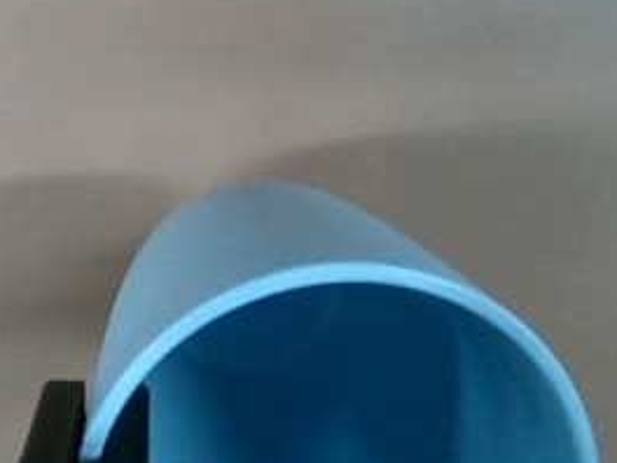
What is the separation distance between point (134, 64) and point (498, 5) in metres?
0.111

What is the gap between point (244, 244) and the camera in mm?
151

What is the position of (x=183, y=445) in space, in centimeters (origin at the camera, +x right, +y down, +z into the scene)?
(-2.8, 4.6, 20.0)

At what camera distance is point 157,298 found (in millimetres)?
139

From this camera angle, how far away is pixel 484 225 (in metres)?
0.298

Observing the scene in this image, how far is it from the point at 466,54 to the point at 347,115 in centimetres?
4.1

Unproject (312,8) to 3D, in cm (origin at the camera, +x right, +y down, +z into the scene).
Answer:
(0.1, -6.6, 26.8)

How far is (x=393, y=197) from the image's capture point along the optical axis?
28.8cm

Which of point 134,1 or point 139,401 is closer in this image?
point 139,401

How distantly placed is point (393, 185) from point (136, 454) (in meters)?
0.164

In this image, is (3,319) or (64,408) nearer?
(64,408)

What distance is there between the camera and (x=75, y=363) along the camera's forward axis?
27.8cm

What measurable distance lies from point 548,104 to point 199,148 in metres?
0.109

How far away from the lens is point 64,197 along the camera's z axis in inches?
10.42

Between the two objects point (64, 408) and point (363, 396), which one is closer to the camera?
point (64, 408)

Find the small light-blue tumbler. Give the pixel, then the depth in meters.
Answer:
[365, 410], 0.208 meters

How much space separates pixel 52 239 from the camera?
26.7 centimetres

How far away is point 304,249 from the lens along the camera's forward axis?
14.3 centimetres
